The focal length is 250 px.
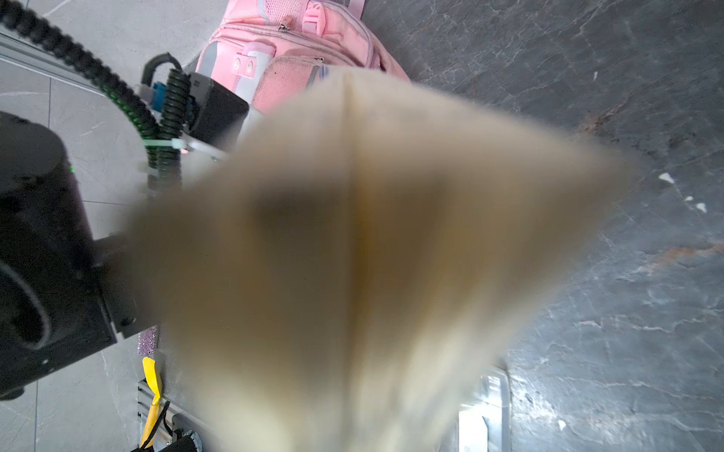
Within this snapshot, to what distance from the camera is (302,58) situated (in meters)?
0.301

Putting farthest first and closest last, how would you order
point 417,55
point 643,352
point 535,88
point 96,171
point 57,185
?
point 96,171
point 417,55
point 535,88
point 643,352
point 57,185

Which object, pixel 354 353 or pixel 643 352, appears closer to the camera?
pixel 354 353

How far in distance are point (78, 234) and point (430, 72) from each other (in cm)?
30.1

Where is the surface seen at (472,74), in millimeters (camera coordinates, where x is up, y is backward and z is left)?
(138, -248, -119)

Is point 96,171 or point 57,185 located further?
point 96,171

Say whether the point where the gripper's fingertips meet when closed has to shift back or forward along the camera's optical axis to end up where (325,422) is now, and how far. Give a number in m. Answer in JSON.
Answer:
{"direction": "back", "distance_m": 0.024}

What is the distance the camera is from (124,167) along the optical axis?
0.681 meters

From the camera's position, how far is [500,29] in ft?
0.774

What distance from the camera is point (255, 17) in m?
0.362

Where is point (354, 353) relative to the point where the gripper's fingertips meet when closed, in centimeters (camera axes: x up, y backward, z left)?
(-1.0, -3.4, -0.1)

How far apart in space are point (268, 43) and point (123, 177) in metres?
0.618

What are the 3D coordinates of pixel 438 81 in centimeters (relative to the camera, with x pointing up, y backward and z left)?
(14.2, -26.6, -9.1)

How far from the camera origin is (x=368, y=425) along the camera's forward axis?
132 millimetres

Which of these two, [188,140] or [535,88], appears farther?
[535,88]

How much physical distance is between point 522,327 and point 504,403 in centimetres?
6.5

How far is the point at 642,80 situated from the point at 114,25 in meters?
0.820

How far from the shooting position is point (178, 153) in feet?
0.417

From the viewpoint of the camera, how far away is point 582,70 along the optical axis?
20.3cm

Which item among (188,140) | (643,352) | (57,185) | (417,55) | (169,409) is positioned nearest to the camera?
(57,185)

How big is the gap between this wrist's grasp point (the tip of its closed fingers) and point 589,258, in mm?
213

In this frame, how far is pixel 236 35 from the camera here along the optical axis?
0.364 m

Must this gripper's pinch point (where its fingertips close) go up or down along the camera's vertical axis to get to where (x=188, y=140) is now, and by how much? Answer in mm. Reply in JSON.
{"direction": "up", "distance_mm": 90}

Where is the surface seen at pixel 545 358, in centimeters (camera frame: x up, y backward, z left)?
(-10.2, -21.0, -16.0)

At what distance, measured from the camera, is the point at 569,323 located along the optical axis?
0.663 feet

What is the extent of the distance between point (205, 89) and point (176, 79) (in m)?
0.012

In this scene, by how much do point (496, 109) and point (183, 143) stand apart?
0.827 ft
